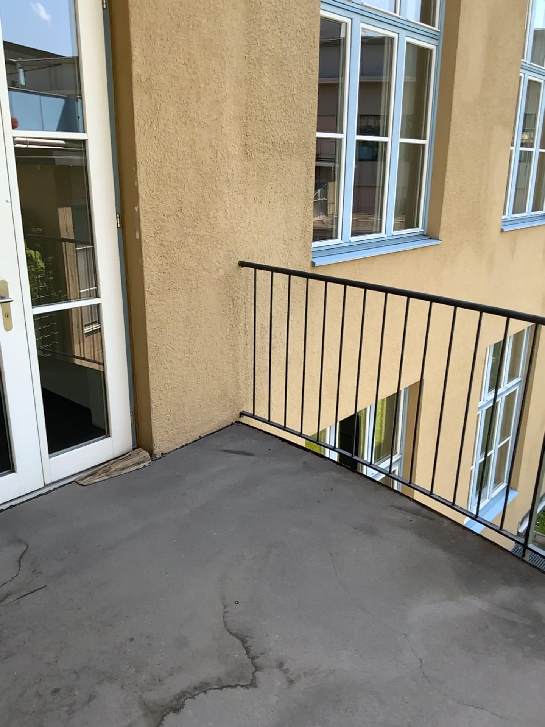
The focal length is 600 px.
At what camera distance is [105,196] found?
9.77 feet

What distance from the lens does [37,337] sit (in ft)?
9.42

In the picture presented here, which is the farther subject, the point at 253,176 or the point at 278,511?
the point at 253,176

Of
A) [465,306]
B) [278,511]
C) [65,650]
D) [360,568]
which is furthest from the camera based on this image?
[278,511]

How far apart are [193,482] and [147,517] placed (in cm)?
36

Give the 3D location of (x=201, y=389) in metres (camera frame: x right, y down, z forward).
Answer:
(-0.41, 0.20, 3.54)

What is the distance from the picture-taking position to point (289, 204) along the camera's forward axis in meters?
3.80

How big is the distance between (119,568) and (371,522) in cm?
113

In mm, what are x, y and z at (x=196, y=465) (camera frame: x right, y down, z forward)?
(-412, 601, 3299)

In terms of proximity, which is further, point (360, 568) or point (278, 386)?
point (278, 386)

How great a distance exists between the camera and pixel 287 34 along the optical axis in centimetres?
347

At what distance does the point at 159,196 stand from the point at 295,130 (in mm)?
1128

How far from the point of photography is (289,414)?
14.0ft

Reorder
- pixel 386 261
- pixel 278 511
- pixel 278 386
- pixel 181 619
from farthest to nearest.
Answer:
1. pixel 386 261
2. pixel 278 386
3. pixel 278 511
4. pixel 181 619

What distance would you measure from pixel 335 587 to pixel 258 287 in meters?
1.94

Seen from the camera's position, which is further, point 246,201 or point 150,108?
point 246,201

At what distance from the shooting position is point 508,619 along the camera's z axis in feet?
7.22

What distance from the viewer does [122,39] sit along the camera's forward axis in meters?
2.81

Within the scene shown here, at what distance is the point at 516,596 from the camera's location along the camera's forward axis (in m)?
2.32

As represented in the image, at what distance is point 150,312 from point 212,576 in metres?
1.40

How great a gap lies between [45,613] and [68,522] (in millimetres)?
597

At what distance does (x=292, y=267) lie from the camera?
3.91 m

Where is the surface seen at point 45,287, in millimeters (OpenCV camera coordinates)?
(-1073, -326, 2873)
